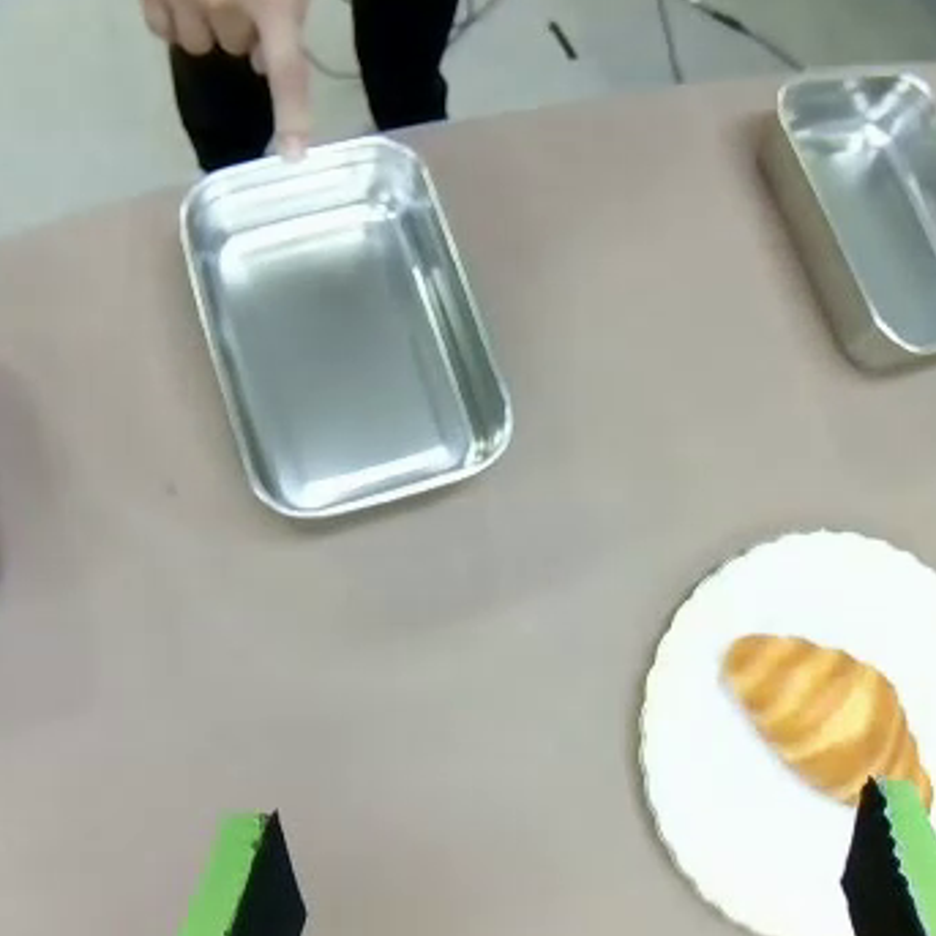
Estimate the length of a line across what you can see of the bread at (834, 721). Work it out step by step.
Real span ≈ 6.9 cm
Edges: (790, 766), (881, 675)
Span in the image = √((881 - 790)² + (766 - 675)²) = 129 px
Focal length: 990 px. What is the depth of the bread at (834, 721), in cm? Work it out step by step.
Distance from the camera = focal length × real span / span in the image = 990 × 6.9 / 129 = 53.0 cm
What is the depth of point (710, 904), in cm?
50.4
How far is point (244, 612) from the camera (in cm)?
50.7
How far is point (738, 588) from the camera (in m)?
0.54
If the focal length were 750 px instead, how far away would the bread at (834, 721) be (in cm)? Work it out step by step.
Distance from the camera = focal length × real span / span in the image = 750 × 6.9 / 129 = 40.1 cm
